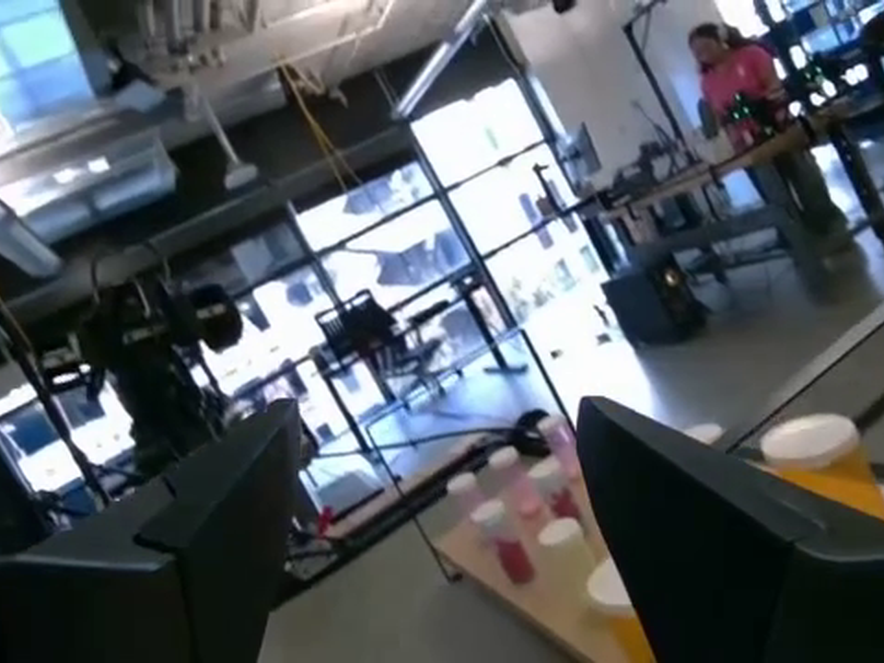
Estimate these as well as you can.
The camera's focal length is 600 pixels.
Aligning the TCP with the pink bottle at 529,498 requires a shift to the right.
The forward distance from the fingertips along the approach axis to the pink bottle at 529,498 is 25.9 cm.
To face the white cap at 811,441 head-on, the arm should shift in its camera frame down.
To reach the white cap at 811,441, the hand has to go right.
